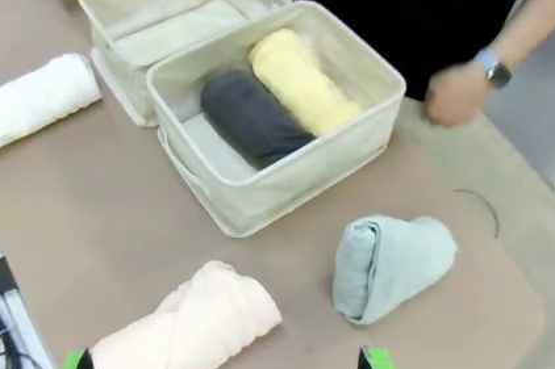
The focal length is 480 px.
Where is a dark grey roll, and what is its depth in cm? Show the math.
Position in the image: (238, 104)
Edge pixels: (230, 141), (273, 97)
Apparent size = sqrt((273 - 230)**2 + (141 - 97)**2) = 62 px
Physical size ~ 8.6 cm
Depth = focal length * physical size / apparent size = 480 * 8.6 / 62 = 66.6 cm
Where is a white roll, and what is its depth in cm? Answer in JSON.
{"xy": [57, 89], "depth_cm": 66.7}
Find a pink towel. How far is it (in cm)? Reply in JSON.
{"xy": [150, 363], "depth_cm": 49.3}
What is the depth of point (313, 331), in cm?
57.9
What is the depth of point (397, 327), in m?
0.577
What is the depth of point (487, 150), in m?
1.748
